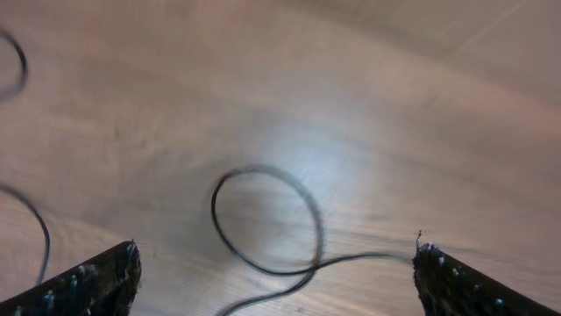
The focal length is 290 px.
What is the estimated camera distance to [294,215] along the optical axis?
0.40 metres

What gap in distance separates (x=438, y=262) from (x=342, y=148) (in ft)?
1.11

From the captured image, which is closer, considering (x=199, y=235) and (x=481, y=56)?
(x=199, y=235)

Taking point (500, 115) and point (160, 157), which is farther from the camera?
point (500, 115)

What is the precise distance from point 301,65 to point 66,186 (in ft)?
1.17

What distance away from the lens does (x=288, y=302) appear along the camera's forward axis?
0.38 m

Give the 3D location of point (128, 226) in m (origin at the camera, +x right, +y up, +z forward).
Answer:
(-0.198, -0.087, 0.366)

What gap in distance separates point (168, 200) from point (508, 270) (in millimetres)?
509

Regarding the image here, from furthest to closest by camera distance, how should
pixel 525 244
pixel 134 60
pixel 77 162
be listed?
1. pixel 525 244
2. pixel 134 60
3. pixel 77 162

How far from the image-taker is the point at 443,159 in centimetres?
43.4

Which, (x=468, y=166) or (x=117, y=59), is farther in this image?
(x=468, y=166)

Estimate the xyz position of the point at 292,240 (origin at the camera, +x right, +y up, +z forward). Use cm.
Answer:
(1.5, -11.2, 39.0)

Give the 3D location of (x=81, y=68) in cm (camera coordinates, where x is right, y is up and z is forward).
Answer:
(-27.1, 12.2, 38.2)

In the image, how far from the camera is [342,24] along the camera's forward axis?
16.81 inches

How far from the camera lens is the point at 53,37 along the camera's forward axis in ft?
1.25

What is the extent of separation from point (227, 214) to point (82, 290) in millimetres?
319

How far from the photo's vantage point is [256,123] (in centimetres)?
40.3

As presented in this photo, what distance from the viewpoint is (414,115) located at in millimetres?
436

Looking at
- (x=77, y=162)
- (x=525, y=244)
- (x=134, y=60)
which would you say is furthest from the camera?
(x=525, y=244)

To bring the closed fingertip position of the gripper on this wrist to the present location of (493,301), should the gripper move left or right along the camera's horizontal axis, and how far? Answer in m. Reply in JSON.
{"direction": "right", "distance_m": 0.048}

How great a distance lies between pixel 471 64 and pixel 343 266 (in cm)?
37.0

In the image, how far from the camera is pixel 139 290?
35.9 cm

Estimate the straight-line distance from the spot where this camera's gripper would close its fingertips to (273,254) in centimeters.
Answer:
30.5

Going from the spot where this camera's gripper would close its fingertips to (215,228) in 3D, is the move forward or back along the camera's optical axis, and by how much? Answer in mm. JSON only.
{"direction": "forward", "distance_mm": 284}

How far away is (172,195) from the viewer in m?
0.38

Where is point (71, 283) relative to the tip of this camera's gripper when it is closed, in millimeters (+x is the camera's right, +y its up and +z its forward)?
(-48, 5, -30)

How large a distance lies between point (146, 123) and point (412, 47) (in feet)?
1.34
